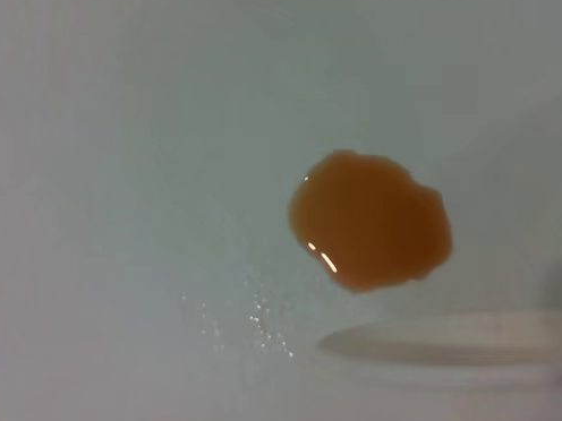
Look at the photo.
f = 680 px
Could you estimate how far the spot at pixel [249, 303] is from the camera? A rough figure will do. Answer in a sentence.
Answer: In this image, the depth of the spot at pixel [249, 303] is roughly 210 mm.
How far off is the spot at pixel [86, 19] from the spot at pixel [431, 229]? A rough figure will do. Answer in a sentence.
Answer: The 3D distance between the spot at pixel [431, 229] and the spot at pixel [86, 19] comes to 133 mm.
How far does the spot at pixel [458, 248] lie from the point of view of this shot? A rough figure will do. Answer in a sentence.
Answer: The spot at pixel [458, 248] sits 205 mm from the camera.
Straight-line distance, the spot at pixel [401, 311] to the spot at pixel [458, 248]? A rough figure will do. Answer in a sentence.
Answer: A straight line from the spot at pixel [401, 311] to the spot at pixel [458, 248] would be 26 mm long.
In the actual world, the spot at pixel [277, 174] is how far from the spot at pixel [360, 74]? A rough figure will do. Answer in a sentence.
Answer: As the crow flies, the spot at pixel [277, 174] to the spot at pixel [360, 74] is 42 mm.
Give me the depth of the spot at pixel [401, 311]. A rough figure will do. Answer in a sentence.
Answer: Judging by eye, the spot at pixel [401, 311] is 204 mm from the camera.
